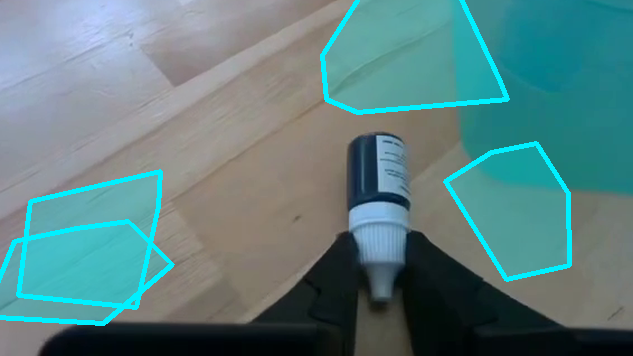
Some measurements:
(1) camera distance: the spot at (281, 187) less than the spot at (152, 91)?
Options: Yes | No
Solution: Yes
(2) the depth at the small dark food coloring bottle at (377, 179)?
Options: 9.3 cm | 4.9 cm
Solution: 9.3 cm
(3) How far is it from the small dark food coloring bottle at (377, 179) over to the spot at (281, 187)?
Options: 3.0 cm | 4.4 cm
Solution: 3.0 cm
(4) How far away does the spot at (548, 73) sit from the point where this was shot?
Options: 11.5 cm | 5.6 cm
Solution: 11.5 cm
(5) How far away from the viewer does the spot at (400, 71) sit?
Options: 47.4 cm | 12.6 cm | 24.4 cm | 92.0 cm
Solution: 12.6 cm
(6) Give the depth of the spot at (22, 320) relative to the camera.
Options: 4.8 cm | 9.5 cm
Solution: 9.5 cm
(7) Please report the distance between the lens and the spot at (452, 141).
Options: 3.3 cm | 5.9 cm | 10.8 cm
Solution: 10.8 cm
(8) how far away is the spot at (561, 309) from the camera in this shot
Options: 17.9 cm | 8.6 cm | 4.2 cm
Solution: 8.6 cm
